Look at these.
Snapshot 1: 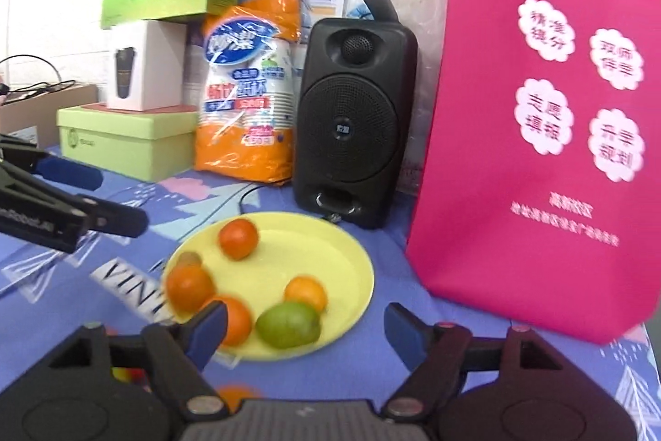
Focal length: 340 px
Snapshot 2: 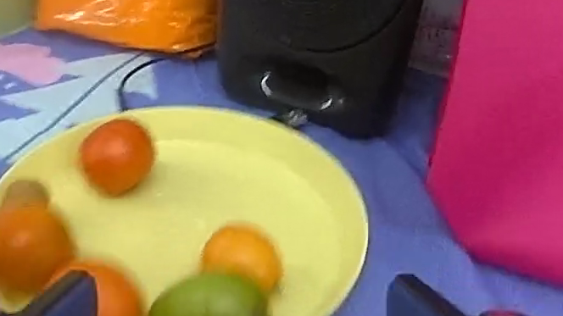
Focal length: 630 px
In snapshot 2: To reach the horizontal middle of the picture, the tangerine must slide right.
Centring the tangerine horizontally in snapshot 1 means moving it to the right.
